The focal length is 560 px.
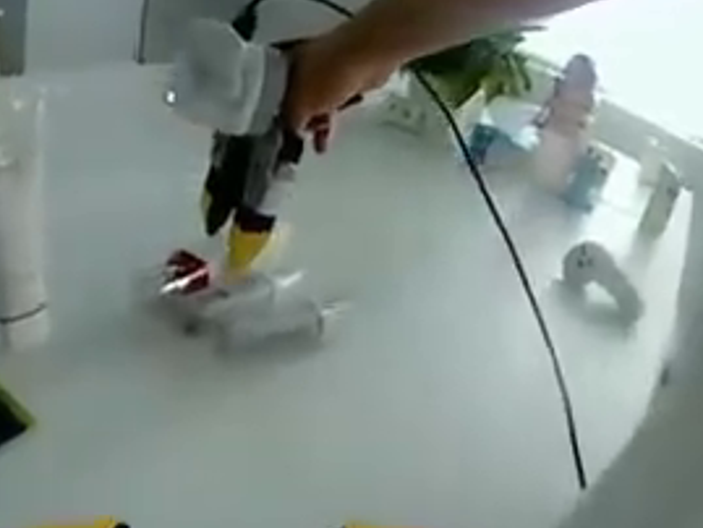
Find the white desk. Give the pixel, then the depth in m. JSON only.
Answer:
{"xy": [246, 461], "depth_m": 0.327}

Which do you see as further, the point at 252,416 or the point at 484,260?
the point at 484,260

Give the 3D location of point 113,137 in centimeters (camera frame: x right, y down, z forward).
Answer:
(-33.5, -18.6, 72.5)

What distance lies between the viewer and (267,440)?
34.7cm

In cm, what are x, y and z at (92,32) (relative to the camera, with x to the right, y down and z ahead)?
(-131.0, -124.6, 249.9)

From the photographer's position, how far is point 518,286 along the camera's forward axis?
2.063 feet

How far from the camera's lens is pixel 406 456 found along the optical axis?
36.7 cm

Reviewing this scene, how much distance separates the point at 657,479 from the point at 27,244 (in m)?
0.526

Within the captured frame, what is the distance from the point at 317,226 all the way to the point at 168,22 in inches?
130.70

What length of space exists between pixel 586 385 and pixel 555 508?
0.558ft

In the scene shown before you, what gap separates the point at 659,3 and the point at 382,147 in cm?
172.3

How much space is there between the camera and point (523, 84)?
1.079 m

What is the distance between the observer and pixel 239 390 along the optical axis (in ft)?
1.238

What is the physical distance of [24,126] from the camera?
0.281 m

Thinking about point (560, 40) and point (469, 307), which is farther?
point (560, 40)

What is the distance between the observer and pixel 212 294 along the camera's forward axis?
0.428m

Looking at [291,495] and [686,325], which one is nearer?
[291,495]

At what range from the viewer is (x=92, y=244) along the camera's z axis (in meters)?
0.486

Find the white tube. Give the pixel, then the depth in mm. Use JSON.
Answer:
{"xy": [9, 218], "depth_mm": 292}
